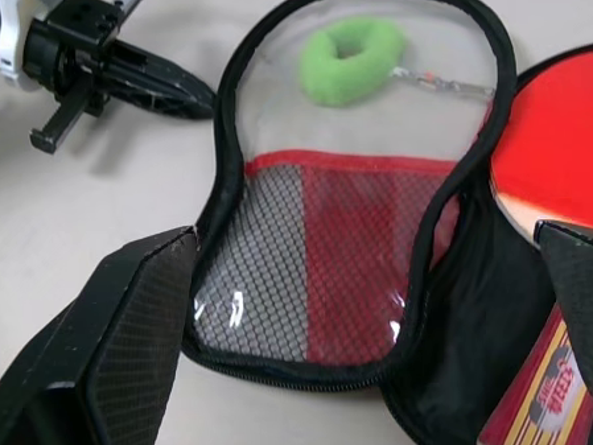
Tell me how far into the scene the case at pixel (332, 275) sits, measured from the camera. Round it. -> about 0.25 m
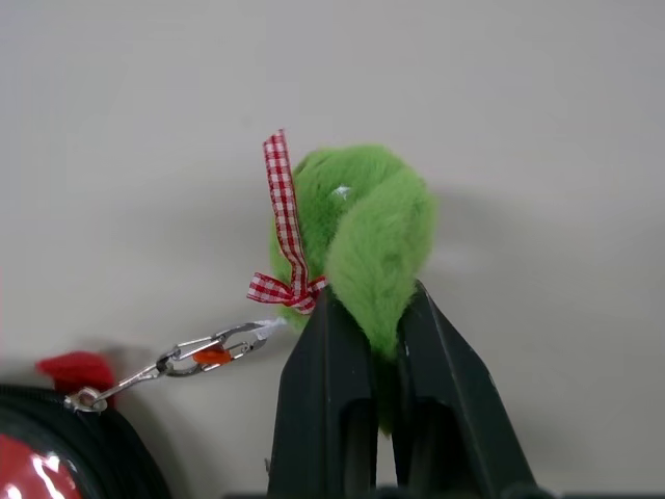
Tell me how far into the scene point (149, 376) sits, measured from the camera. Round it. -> about 0.15 m
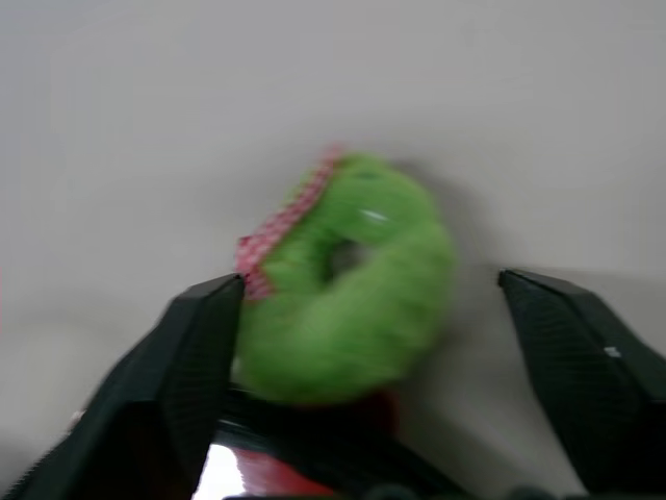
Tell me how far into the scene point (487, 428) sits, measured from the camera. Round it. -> about 0.10 m
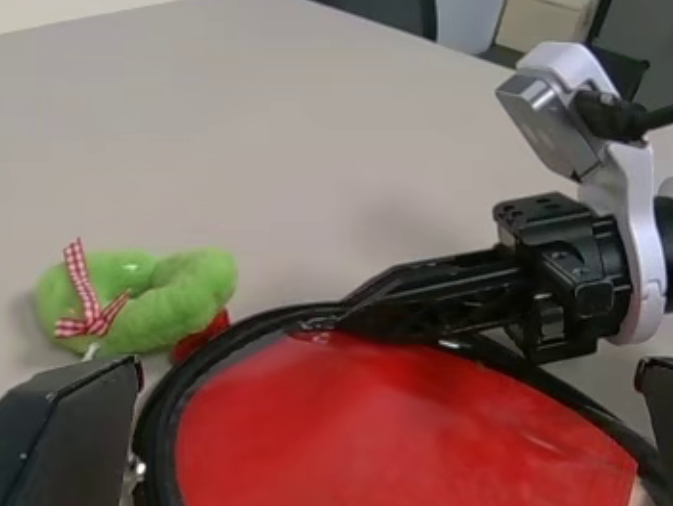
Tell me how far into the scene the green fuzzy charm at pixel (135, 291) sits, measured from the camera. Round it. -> about 0.30 m
